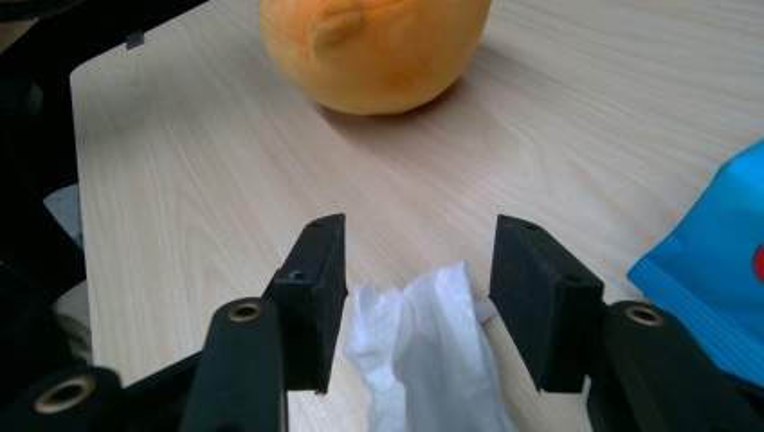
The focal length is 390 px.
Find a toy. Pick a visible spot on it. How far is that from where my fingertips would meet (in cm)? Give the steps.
Where the fingertips would meet: at (412, 238), depth ~ 11.2 cm
Toy: at (372, 54), depth ~ 19.9 cm
Forward = object depth - fingertip depth = 19.9 - 11.2 = 8.7 cm
Right of the fingertips ~ -1.4 cm
Down from the fingertips ~ -8.8 cm
Total distance = sqrt(forward**2 + right**2 + down**2) = sqrt(8.7**2 + (-1.4)**2 + (-8.8)**2) = 12.5 cm
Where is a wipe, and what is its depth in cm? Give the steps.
Location: (417, 348)
Edges: (358, 367), (489, 345)
Apparent span = sqrt((489 - 358)**2 + (367 - 345)**2) = 133 px
Real span ~ 5.1 cm
Depth = focal length * real span / apparent span = 390 * 5.1 / 133 = 15.0 cm
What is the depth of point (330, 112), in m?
0.28
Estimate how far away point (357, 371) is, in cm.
15.8
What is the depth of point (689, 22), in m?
0.25
